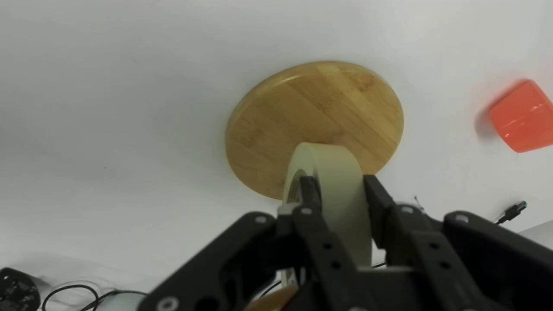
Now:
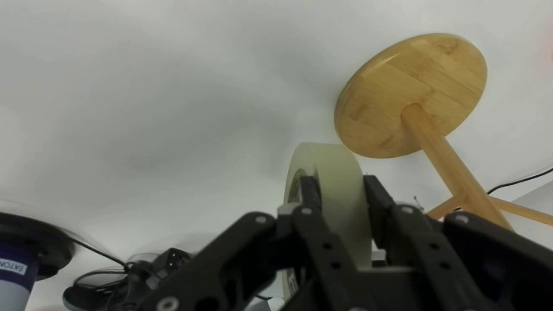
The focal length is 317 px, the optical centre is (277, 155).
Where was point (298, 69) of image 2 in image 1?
[176, 67]
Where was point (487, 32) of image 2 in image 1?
[409, 78]
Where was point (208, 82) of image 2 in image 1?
[41, 55]
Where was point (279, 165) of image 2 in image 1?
[154, 185]
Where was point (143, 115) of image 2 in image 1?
out of view
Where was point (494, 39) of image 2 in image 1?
[414, 87]
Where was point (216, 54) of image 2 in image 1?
[50, 16]
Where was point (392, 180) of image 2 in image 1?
hidden
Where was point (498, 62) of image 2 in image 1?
[417, 115]
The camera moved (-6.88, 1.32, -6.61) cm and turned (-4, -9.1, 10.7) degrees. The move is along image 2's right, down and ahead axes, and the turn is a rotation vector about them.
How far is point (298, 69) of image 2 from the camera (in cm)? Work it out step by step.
In image 1: (176, 67)
Lens distortion: small
With the camera's turn undone = (176, 67) rotated by (4, 9.1, -10.7) degrees = (211, 62)
Disparity in x = 211 - 298 = -87 px
Pixels from centre = 211 - 277 = -66 px
Depth = (focal length × move right - pixels from centre × move ahead) / disparity = (317 × (-6.88) - (-66) × (-6.61)) / (-87) = (-2180.96 - 436.26) / (-87) = -2617.22 / (-87) = 30.1 cm
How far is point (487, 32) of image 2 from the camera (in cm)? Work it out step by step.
In image 1: (409, 78)
Lens distortion: small
With the camera's turn undone = (409, 78) rotated by (4, 9.1, -10.7) degrees = (455, 16)
Disparity in x = 455 - 487 = -32 px
Pixels from centre = 455 - 277 = 178 px
Depth = (focal length × move right - pixels from centre × move ahead) / disparity = (317 × (-6.88) - 178 × (-6.61)) / (-32) = (-2180.96 - (-1176.58)) / (-32) = -1004.38 / (-32) = 31.4 cm
